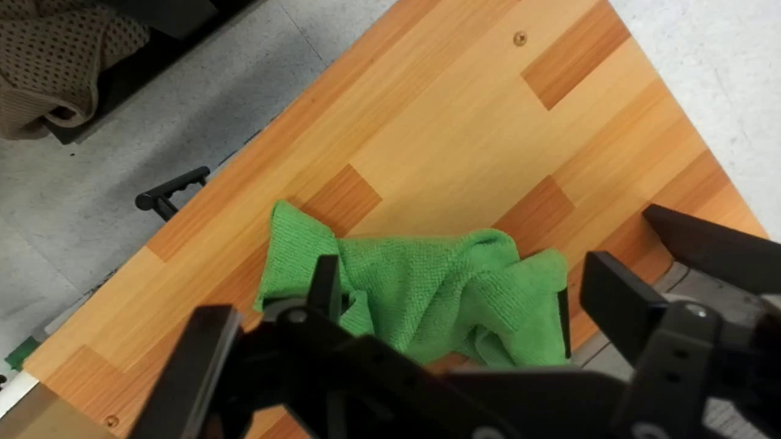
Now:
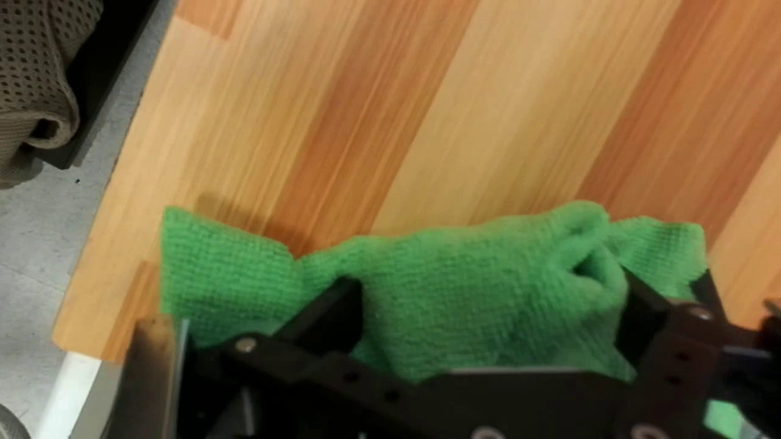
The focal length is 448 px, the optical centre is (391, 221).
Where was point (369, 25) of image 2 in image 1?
[241, 272]
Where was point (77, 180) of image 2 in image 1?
[72, 154]
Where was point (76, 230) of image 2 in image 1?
[54, 191]
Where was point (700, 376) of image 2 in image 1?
on the gripper
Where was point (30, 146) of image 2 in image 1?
[46, 119]
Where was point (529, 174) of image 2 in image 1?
hidden
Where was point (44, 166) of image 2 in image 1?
[49, 134]
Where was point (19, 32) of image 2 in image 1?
[75, 39]
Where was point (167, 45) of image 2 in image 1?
[138, 252]
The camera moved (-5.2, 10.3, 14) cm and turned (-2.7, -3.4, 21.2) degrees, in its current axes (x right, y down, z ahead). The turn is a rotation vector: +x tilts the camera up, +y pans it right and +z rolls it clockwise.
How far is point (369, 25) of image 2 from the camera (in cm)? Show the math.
Same point in image 1: (241, 272)
Lens distortion: small
Corrected for the turn = (241, 272) rotated by (2.7, 3.4, -21.2) degrees = (294, 295)
Disparity in y = 295 - 25 = 270 px
Pixels from centre = 295 - 221 = 74 px
Depth = (focal length × move down - pixels from centre × move ahead) / disparity = (448 × 10.3 - 74 × 14) / 270 = (4614.4 - 1036) / 270 = 3578.4 / 270 = 13.3 cm
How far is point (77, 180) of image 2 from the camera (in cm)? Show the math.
Same point in image 1: (72, 154)
Lens distortion: small
Corrected for the turn = (72, 154) rotated by (2.7, 3.4, -21.2) degrees = (103, 247)
Disparity in y = 247 - 180 = 67 px
Pixels from centre = 247 - 221 = 26 px
Depth = (focal length × move down - pixels from centre × move ahead) / disparity = (448 × 10.3 - 26 × 14) / 67 = (4614.4 - 364) / 67 = 4250.4 / 67 = 63.4 cm
